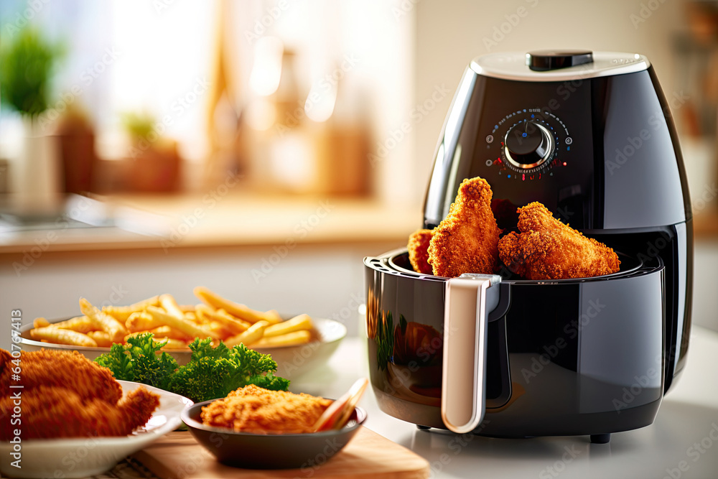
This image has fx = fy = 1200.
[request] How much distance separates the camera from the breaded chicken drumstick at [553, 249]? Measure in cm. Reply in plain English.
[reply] That's 92.6 centimeters.
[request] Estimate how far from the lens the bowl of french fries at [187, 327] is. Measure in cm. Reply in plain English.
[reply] It's 112.6 centimeters away.
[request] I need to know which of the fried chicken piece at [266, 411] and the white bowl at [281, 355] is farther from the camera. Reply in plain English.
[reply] The white bowl.
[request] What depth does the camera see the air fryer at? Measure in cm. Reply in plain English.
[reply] 90.9 centimeters from the camera.
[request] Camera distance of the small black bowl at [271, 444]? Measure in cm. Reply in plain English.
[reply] The small black bowl at [271, 444] sits about 83.2 centimeters away.
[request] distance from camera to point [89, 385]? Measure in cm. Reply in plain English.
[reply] Depth: 87.2 centimeters.
